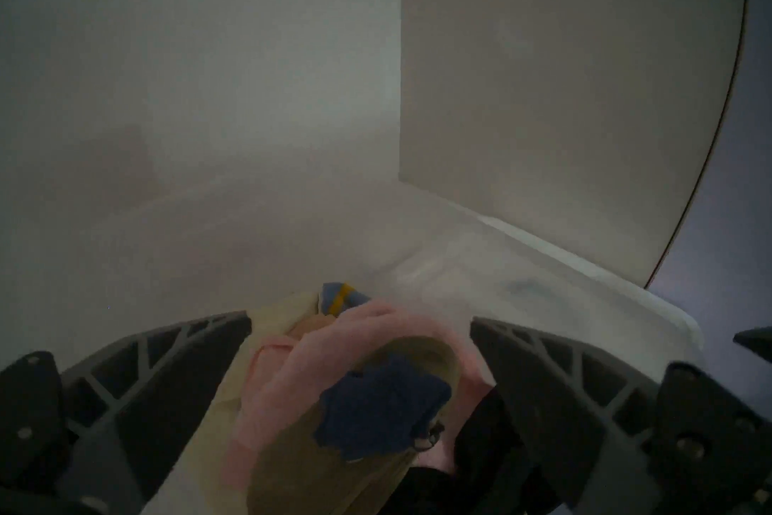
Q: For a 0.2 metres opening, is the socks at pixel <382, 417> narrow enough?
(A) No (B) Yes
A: B
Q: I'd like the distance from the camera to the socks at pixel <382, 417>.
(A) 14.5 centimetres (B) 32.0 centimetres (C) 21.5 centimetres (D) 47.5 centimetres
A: C
